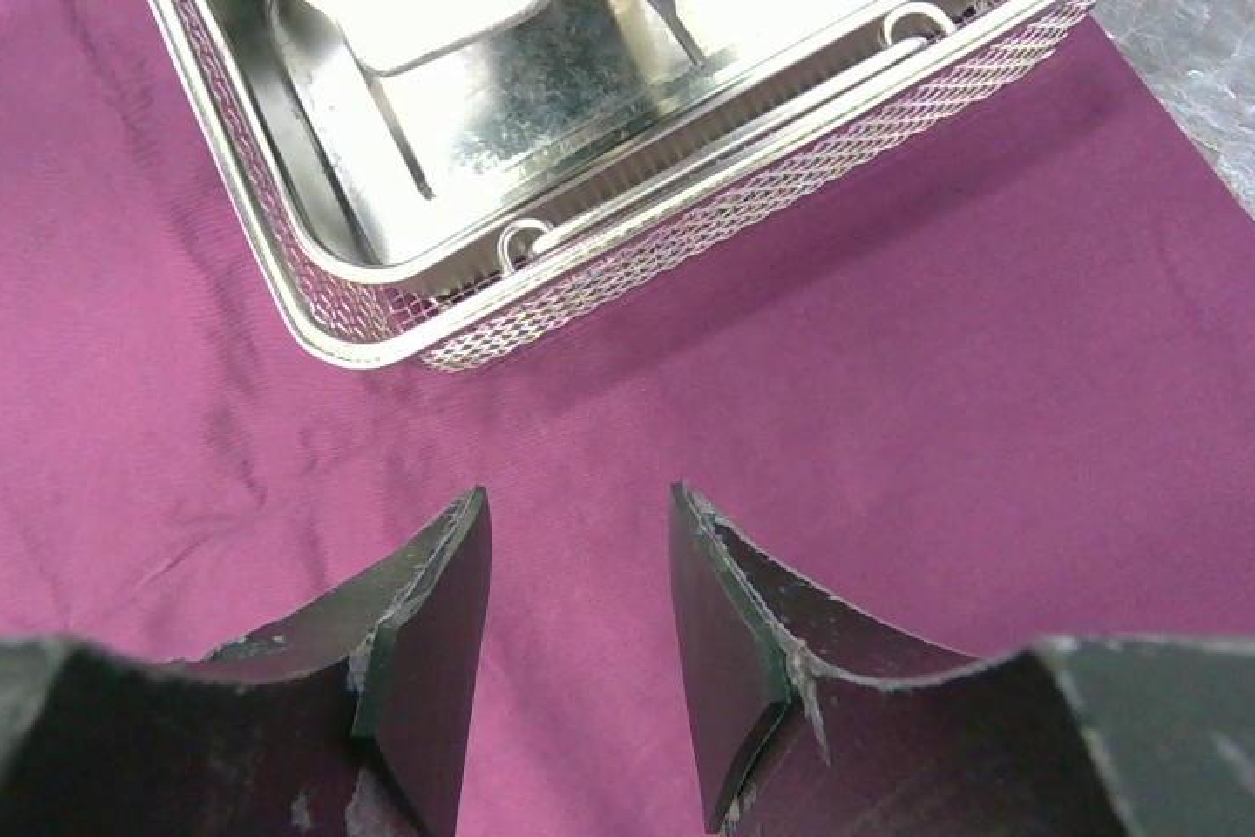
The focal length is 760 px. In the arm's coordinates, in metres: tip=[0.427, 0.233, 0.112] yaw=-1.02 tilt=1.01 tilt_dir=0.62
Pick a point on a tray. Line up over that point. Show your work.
Tray: at (483, 166)
Where the gripper would land: (615, 509)
Gap right in the picture ≈ -0.044 m
Gap up in the picture ≈ 0.117 m
Picture right, in the arm's axes = (cos(yaw), sin(yaw)) = (cos(-1.02), sin(-1.02)) = (0.523, -0.852)
Picture up, in the arm's axes = (-sin(yaw), cos(yaw)) = (0.852, 0.523)
Move = gap right * picture right + gap up * picture up = -0.044 * (0.523, -0.852) + 0.117 * (0.852, 0.523) = (0.077, 0.099) m
Target = tip + move = (0.427, 0.233) + (0.077, 0.099) = (0.504, 0.332) m
Length of the move = sqrt(0.077^2 + 0.099^2) = 0.125 m
Lined up before the move (within 0.02 m)? 0.125 >= 0.02, so no
